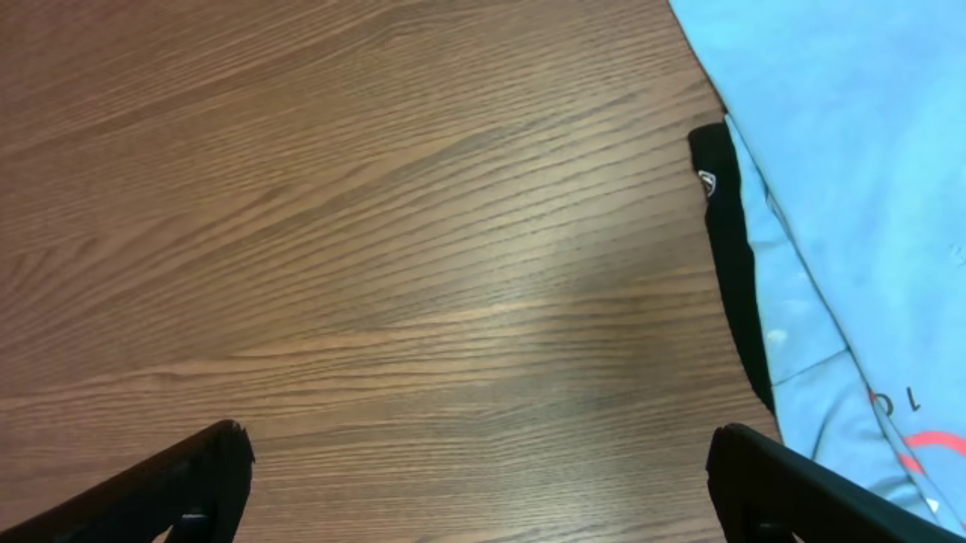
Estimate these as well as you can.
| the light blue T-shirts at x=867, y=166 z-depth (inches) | 10.6 |
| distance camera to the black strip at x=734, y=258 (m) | 0.302 |
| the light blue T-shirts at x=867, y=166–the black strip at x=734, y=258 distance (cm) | 8.3 |
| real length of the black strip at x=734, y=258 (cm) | 17.5 |
